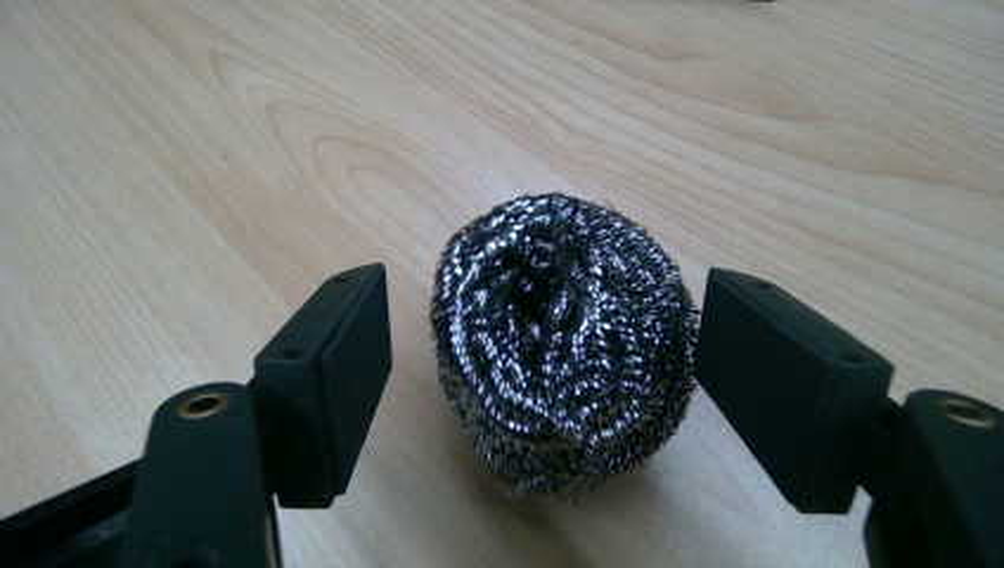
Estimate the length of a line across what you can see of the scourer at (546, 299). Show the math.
Real span ≈ 5.5 cm
Endpoints: (499, 206), (629, 464)
Span in pixels = sqrt((629 - 499)^2 + (464 - 206)^2) = 289 px
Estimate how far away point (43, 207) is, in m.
0.174
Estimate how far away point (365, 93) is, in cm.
19.5
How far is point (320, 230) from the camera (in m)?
0.163
